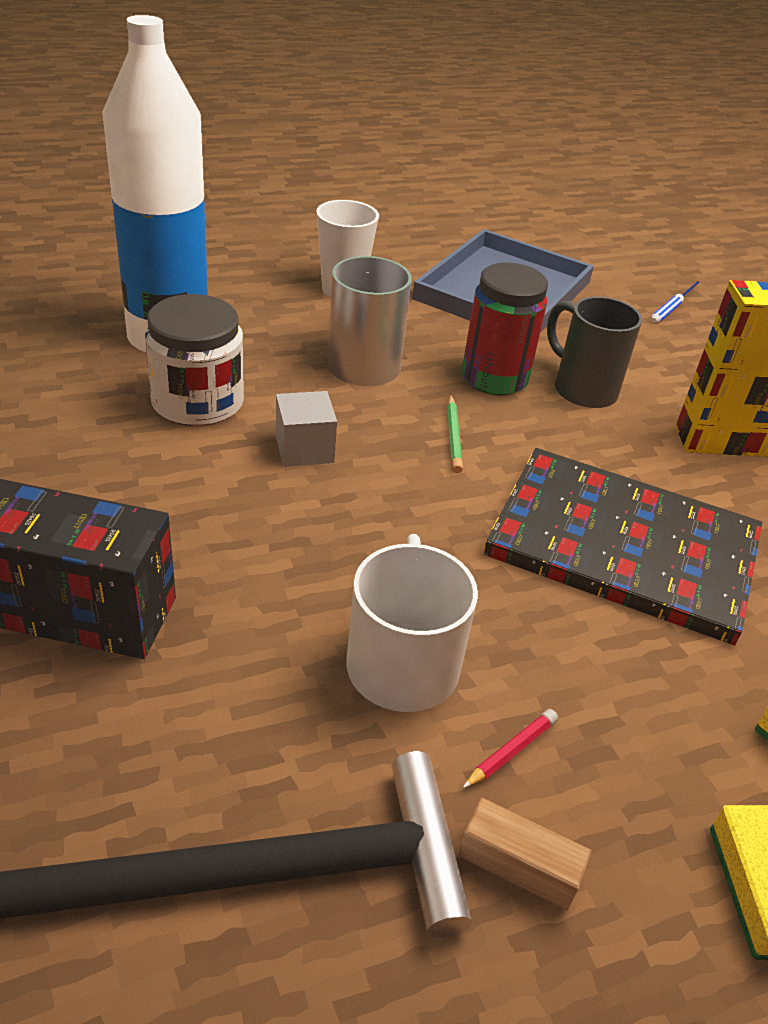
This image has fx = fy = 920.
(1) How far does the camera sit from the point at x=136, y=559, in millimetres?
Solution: 621 millimeters
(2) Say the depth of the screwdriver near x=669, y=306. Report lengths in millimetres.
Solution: 1126 millimeters
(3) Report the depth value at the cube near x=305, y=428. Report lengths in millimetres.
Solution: 827 millimeters
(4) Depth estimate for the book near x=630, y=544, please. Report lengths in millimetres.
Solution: 789 millimeters
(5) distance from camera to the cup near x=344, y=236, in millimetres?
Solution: 1028 millimeters
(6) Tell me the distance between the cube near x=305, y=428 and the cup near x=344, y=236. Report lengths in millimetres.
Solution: 309 millimeters
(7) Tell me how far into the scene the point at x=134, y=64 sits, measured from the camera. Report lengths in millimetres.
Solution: 804 millimeters
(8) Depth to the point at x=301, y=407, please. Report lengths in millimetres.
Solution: 841 millimeters
